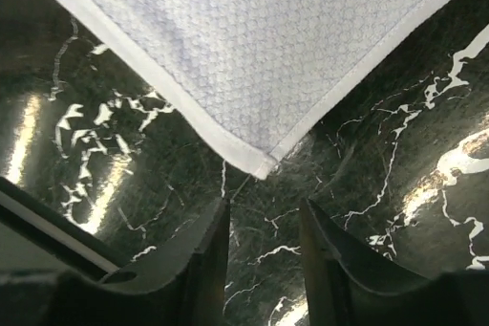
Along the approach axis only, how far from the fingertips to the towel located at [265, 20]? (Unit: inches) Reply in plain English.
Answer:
Around 2.8 in forward.
